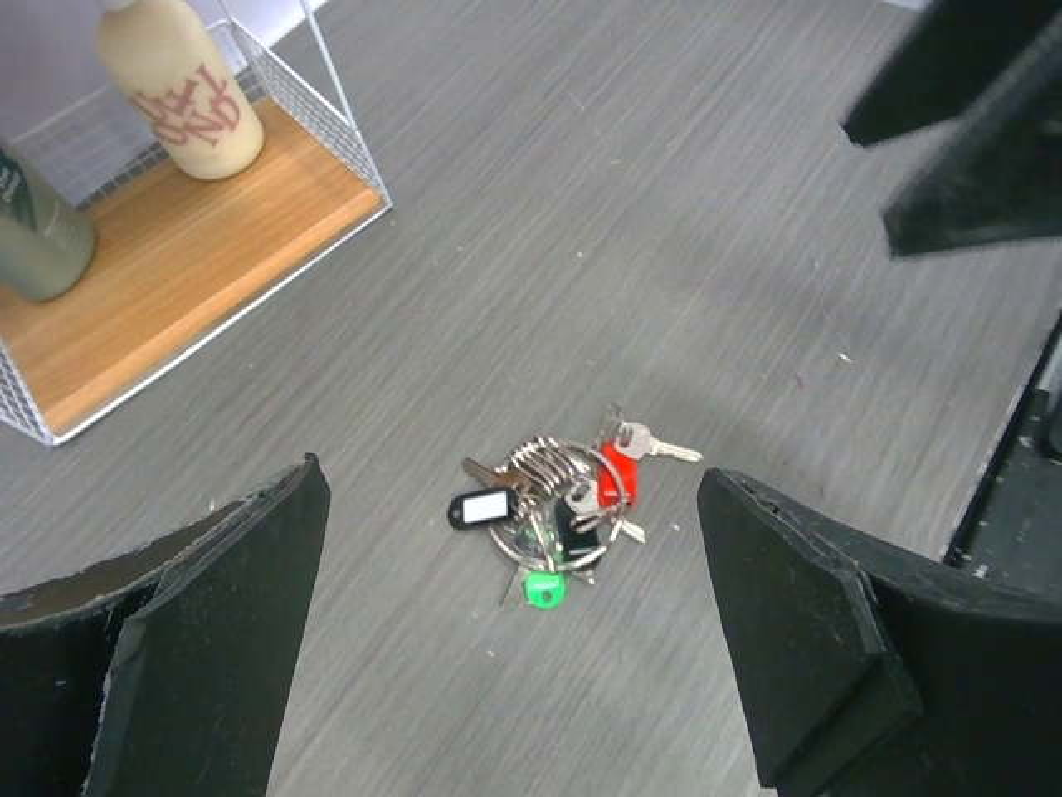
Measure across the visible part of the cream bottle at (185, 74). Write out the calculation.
Actual size ≈ 7.3 cm
Edges: (138, 109), (218, 51)
Apparent size = √((218 - 138)² + (109 - 51)²) = 99 px
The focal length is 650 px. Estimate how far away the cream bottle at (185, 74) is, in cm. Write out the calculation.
Depth = focal length · actual size / apparent size = 650 · 7.3 / 99 = 47.9 cm
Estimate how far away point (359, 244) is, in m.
0.503
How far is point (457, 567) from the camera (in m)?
0.382
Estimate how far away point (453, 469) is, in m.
0.410
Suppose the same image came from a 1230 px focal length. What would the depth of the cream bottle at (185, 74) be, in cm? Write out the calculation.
Depth = focal length · actual size / apparent size = 1230 · 7.3 / 99 = 90.7 cm
